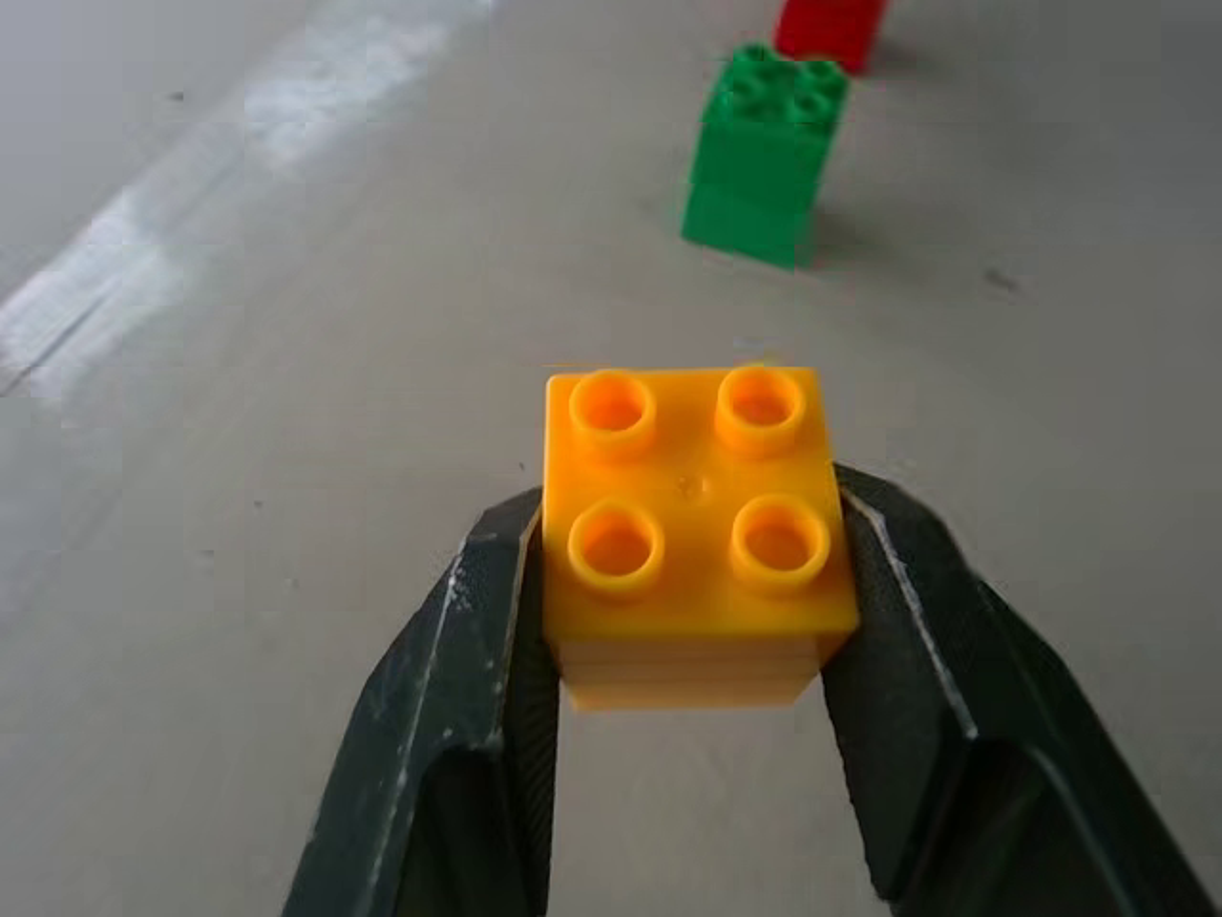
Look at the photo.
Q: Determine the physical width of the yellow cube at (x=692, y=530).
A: The estimated width of the yellow cube at (x=692, y=530) is 0.033 m.
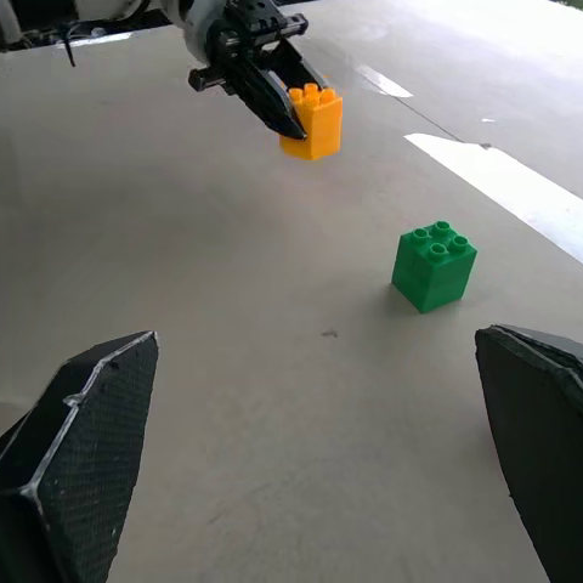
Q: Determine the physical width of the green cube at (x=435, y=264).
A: The estimated width of the green cube at (x=435, y=264) is 0.050 m.
